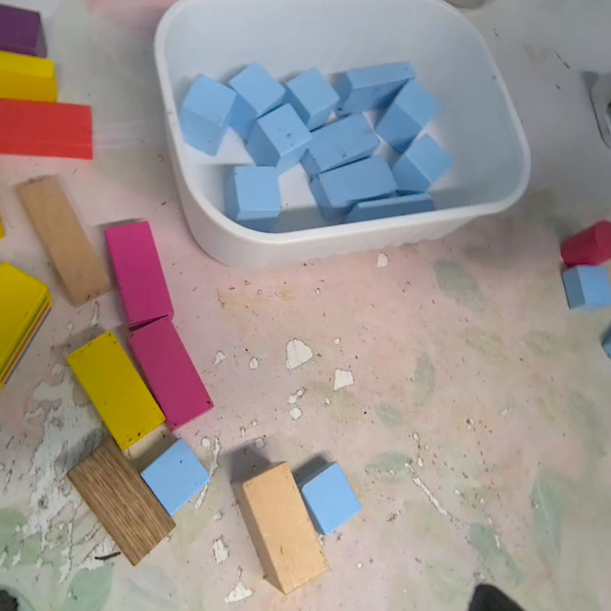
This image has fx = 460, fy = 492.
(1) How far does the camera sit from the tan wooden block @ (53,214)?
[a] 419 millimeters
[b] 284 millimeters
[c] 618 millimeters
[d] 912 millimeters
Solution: b
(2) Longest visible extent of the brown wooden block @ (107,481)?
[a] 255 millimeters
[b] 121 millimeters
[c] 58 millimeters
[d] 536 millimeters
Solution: c
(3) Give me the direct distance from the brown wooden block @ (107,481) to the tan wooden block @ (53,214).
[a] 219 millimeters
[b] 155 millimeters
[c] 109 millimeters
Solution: b
